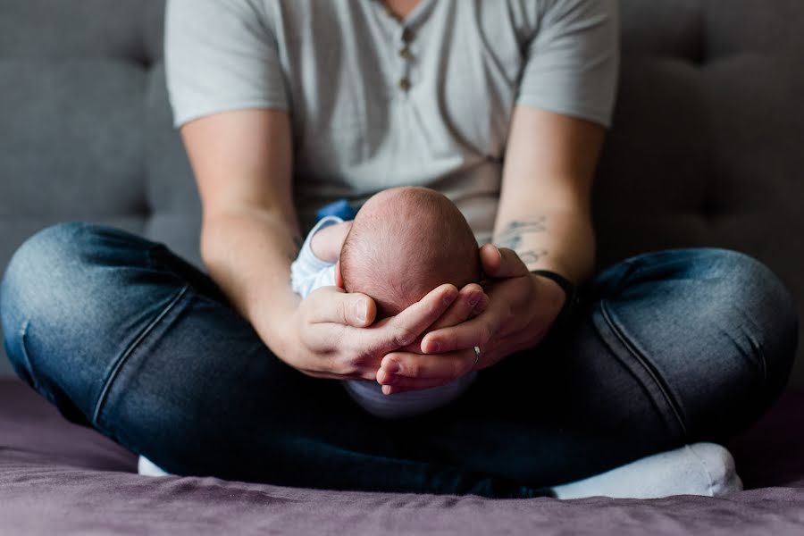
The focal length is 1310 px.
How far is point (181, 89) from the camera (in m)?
1.464
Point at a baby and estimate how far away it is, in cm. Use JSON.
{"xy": [393, 272], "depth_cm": 109.9}
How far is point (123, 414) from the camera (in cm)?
116.4
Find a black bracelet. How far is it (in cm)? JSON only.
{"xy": [566, 290], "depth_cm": 124.2}
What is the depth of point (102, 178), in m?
1.652
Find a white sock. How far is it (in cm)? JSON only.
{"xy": [664, 475], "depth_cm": 117.5}
